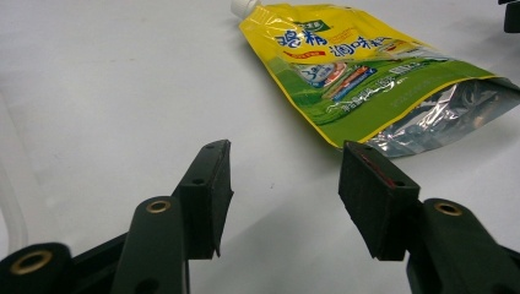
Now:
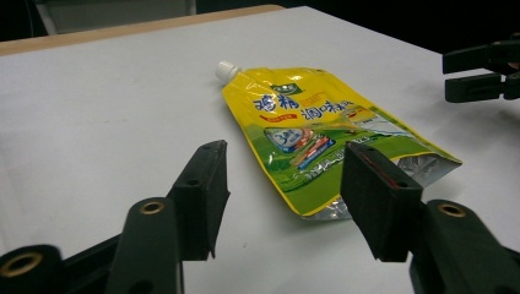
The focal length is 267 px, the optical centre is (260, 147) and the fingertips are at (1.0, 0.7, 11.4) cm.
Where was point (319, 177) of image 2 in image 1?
[359, 107]
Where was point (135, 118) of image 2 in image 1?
[145, 56]
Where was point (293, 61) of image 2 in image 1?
out of view
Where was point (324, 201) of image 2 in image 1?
[368, 133]
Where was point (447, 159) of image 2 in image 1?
[511, 89]
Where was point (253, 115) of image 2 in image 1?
[276, 49]
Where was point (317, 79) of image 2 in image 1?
[346, 15]
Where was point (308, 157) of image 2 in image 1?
[344, 88]
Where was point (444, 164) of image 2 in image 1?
[506, 99]
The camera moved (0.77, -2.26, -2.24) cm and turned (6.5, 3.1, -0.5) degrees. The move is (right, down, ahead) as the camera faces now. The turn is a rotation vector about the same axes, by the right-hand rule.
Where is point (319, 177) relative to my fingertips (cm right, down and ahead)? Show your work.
Match in image 1: (359, 107)
Lens distortion: small
Corrected for the turn = (359, 107) rotated by (-6.5, -3.1, 0.5) degrees = (342, 139)
Parallax in y = 139 - 177 = -38 px
Pixels from centre = 139 - 147 = -8 px
Depth = (focal length × move down - pixels from centre × move ahead) / parallax = (267 × (-2.26) - (-8) × (-2.24)) / (-38) = (-603.42 - 17.92) / (-38) = -621.34 / (-38) = 16.4 cm
Right of the camera = (x - centre x) × depth / focal length = (319 - 260) × 16.4 / 267 = 3.6 cm
Down from the camera = (y - centre y) × depth / focal length = (177 - 147) × 16.4 / 267 = 1.8 cm
From the fingertips = (right, down, depth) - fingertips = (3.6, 1.8, 16.4) - (1.0, 0.7, 11.4) = (2.6, 1.1, 5.0) cm
Between the fingers? no
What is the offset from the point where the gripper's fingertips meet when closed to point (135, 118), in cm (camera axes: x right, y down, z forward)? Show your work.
Match in image 1: (145, 56)
Lens distortion: small
Corrected for the turn = (145, 56) rotated by (-6.5, -3.1, 0.5) degrees = (132, 86)
Parallax in y = 86 - 118 = -32 px
Pixels from centre = 86 - 147 = -61 px
Depth = (focal length × move down - pixels from centre × move ahead) / parallax = (267 × (-2.26) - (-61) × (-2.24)) / (-32) = (-603.42 - 136.64) / (-32) = -740.06 / (-32) = 23.1 cm
Right of the camera = (x - centre x) × depth / focal length = (135 - 260) × 23.1 / 267 = -10.8 cm
Down from the camera = (y - centre y) × depth / focal length = (118 - 147) × 23.1 / 267 = -2.5 cm
From the fingertips = (right, down, depth) - fingertips = (-10.8, -2.5, 23.1) - (1.0, 0.7, 11.4) = (-11.8, -3.2, 11.7) cm
Between the fingers? no
